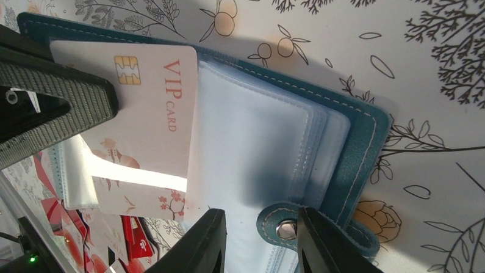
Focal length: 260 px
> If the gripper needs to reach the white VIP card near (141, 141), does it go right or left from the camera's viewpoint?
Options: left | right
left
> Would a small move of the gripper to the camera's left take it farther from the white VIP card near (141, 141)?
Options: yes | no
no
